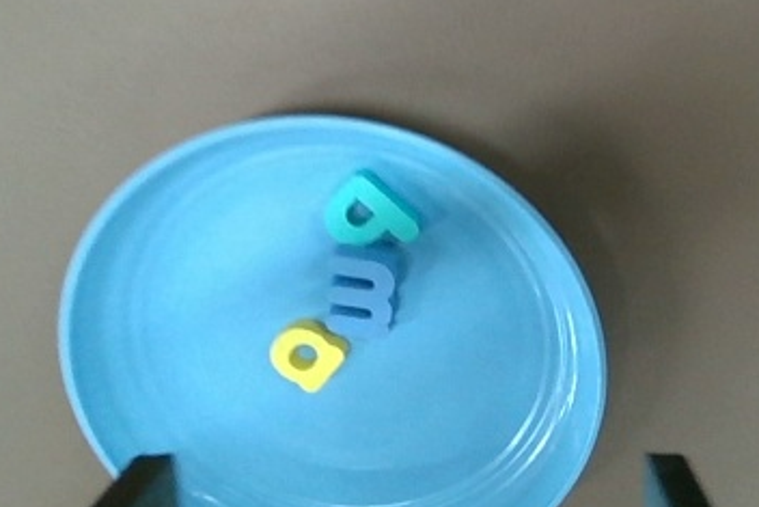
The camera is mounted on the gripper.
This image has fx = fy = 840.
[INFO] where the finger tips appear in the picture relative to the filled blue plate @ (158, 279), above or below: below
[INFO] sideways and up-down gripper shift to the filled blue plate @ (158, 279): left by 103 millimetres / up by 6 millimetres
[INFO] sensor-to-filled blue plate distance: 306 millimetres
